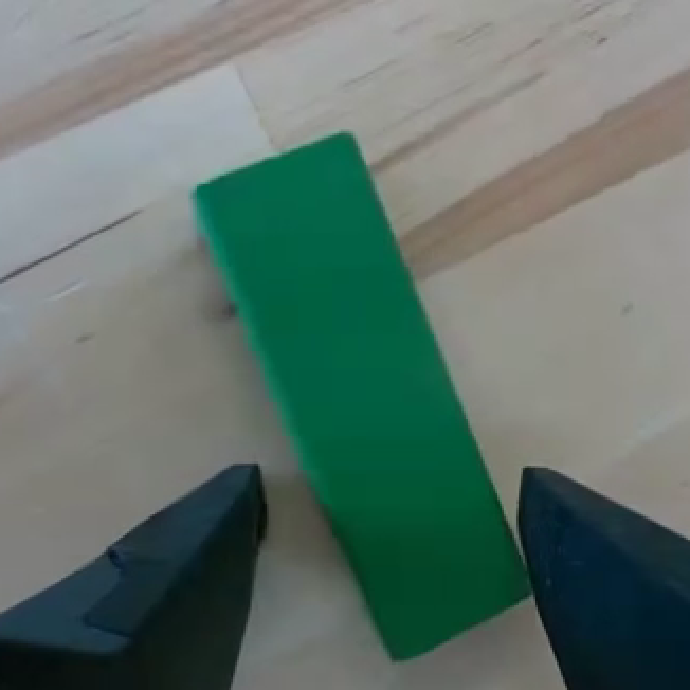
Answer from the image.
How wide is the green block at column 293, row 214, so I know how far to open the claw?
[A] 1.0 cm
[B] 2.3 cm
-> B
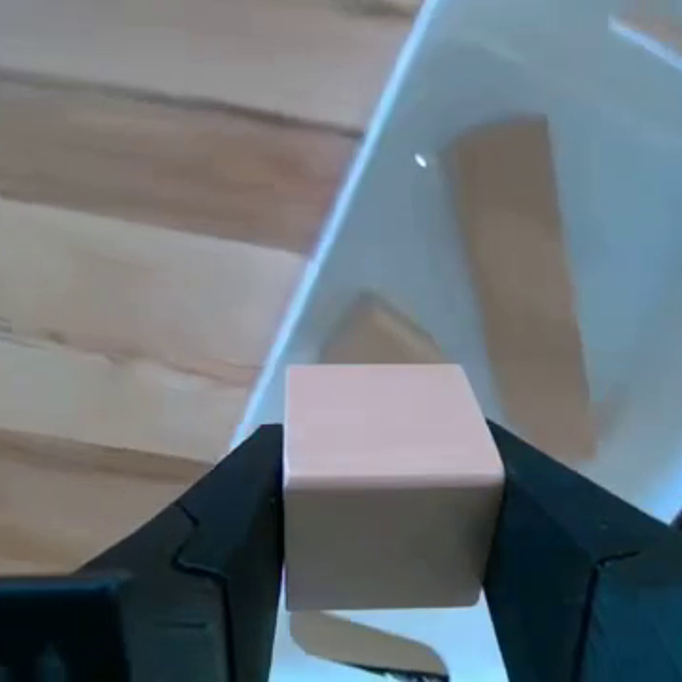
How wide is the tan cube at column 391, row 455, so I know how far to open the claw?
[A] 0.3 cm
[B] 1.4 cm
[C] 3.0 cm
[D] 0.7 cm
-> C
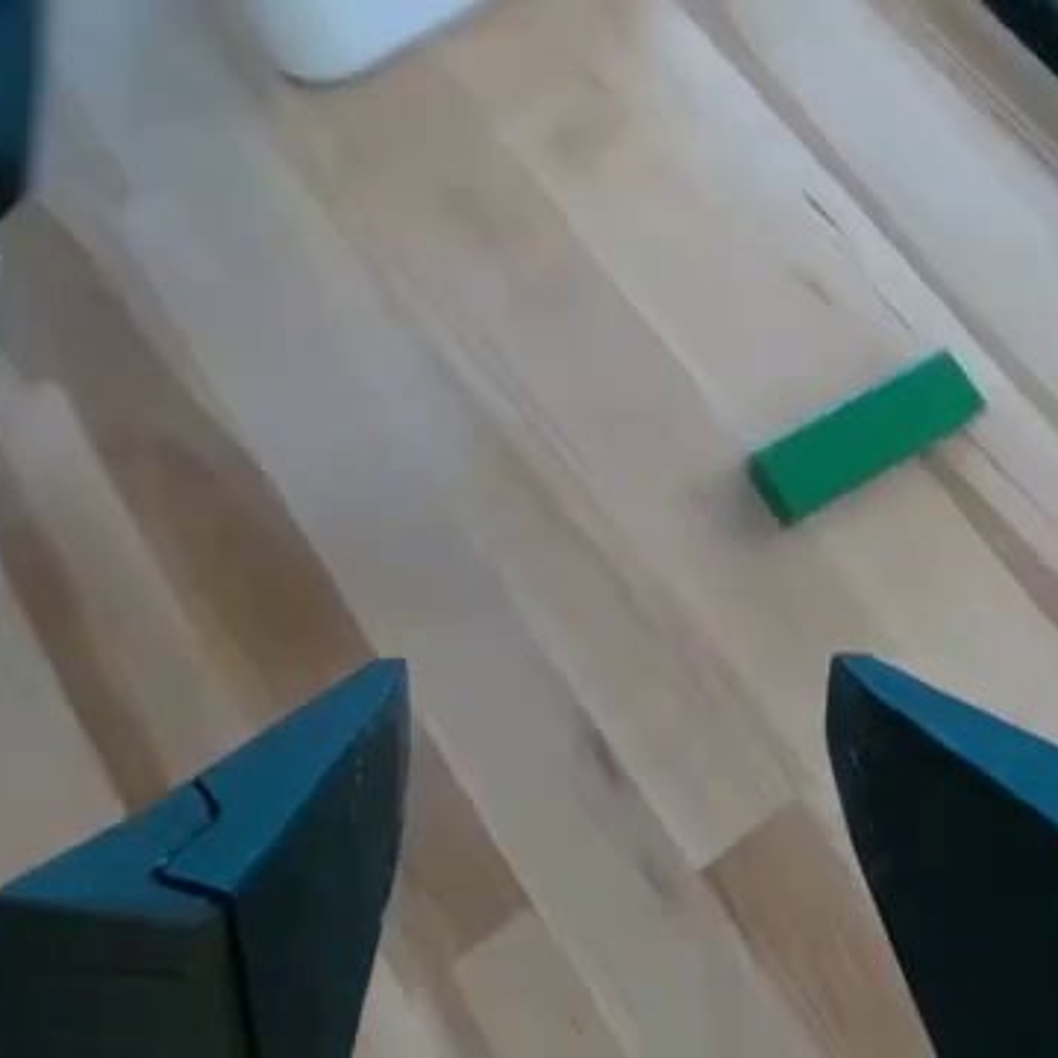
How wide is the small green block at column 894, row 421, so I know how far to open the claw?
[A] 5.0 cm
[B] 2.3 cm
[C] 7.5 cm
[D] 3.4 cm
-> B
